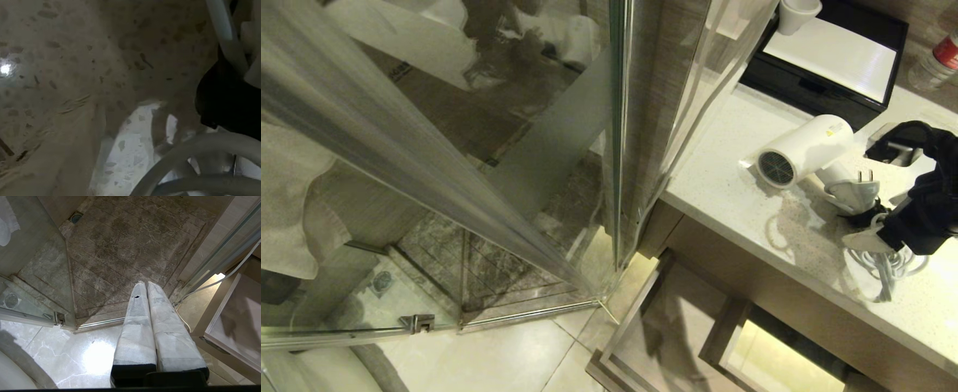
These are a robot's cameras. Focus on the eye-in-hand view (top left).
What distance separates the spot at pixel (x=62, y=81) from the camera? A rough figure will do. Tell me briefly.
That's 17 centimetres.
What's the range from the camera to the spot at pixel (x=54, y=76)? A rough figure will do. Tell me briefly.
I'd say 17 centimetres.
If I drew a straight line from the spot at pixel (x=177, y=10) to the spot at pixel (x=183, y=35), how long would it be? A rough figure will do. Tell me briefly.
Around 1 centimetre, point to point.
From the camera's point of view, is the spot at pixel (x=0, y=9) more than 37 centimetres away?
no
